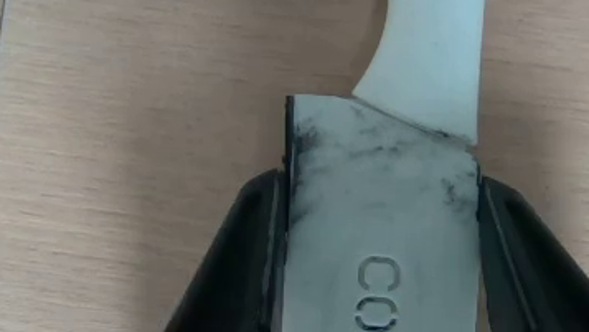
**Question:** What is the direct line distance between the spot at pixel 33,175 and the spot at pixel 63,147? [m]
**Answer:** 0.010 m.

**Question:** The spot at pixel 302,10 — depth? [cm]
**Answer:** 14.7 cm.

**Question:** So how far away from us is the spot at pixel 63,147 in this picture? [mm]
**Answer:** 141 mm.

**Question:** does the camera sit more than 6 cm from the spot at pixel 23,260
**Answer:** Yes.

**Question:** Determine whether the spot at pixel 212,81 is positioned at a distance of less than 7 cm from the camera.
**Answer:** No.

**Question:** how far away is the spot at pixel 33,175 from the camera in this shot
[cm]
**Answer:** 14.0 cm.

